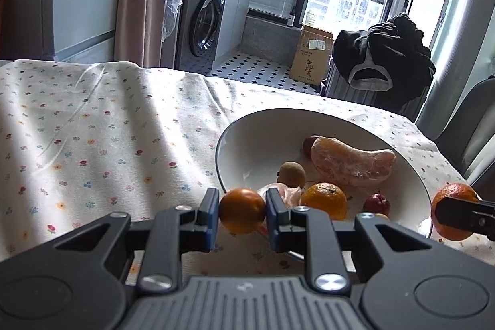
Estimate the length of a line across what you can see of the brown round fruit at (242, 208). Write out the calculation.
Physical size ≈ 2.1 cm
Edge pixels: (242, 188), (242, 233)
Size in the image = 233 - 188 = 45 px
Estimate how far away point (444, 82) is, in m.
1.046
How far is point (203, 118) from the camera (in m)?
0.343
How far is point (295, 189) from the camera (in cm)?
23.3
